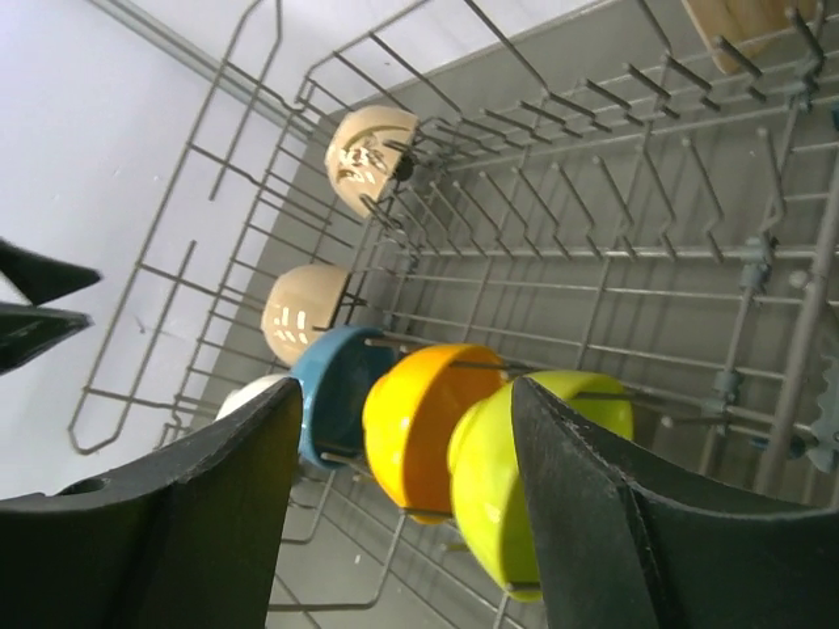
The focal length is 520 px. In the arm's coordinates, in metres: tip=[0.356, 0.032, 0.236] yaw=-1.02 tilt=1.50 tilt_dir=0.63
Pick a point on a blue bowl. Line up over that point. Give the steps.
Blue bowl: at (328, 419)
Going straight down, the gripper lands at: (686, 514)
Gap right in the image ≈ -0.232 m
Gap up in the image ≈ 0.100 m
Image right, in the arm's axes = (cos(yaw), sin(yaw)) = (cos(-1.02), sin(-1.02)) = (0.523, -0.852)
Image up, in the arm's axes = (-sin(yaw), cos(yaw)) = (0.852, 0.523)
Move = gap right × image right + gap up × image up = -0.232 × (0.523, -0.852) + 0.100 × (0.852, 0.523) = (-0.036, 0.250) m
New position = tip + move = (0.356, 0.032) + (-0.036, 0.250) = (0.320, 0.282) m
Length of the move = √((-0.036)² + 0.250²) = 0.253 m
Lined up to begin with (within 0.02 m)? 0.253 ≥ 0.02, so no
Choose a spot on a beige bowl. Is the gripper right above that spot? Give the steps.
Beige bowl: at (304, 298)
Going straight down, the gripper lands at: (686, 514)
Gap right in the image ≈ -0.248 m
Gap up in the image ≈ 0.216 m
Image right, in the arm's axes = (cos(yaw), sin(yaw)) = (cos(-1.02), sin(-1.02)) = (0.523, -0.852)
Image up, in the arm's axes = (-sin(yaw), cos(yaw)) = (0.852, 0.523)
Move = gap right × image right + gap up × image up = -0.248 × (0.523, -0.852) + 0.216 × (0.852, 0.523) = (0.054, 0.324) m
New position = tip + move = (0.356, 0.032) + (0.054, 0.324) = (0.410, 0.356) m
Length of the move = √(0.054² + 0.324²) = 0.328 m
Lined up (within 0.02 m)? 0.328 ≥ 0.02, so no
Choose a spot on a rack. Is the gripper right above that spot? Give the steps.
Rack: at (636, 184)
Going straight down, the gripper lands at: (686, 514)
Gap right in the image ≈ 0.032 m, ignoring height (the point only appears left of the landing spot because of the viewpoint)
Gap up in the image ≈ 0.230 m
Image right, in the arm's axes = (cos(yaw), sin(yaw)) = (cos(-1.02), sin(-1.02)) = (0.523, -0.852)
Image up, in the arm's axes = (-sin(yaw), cos(yaw)) = (0.852, 0.523)
Move = gap right × image right + gap up × image up = 0.032 × (0.523, -0.852) + 0.230 × (0.852, 0.523) = (0.213, 0.093) m
New position = tip + move = (0.356, 0.032) + (0.213, 0.093) = (0.569, 0.125) m
Length of the move = √(0.213² + 0.093²) = 0.232 m
Lined up (within 0.02 m)? 0.232 ≥ 0.02, so no
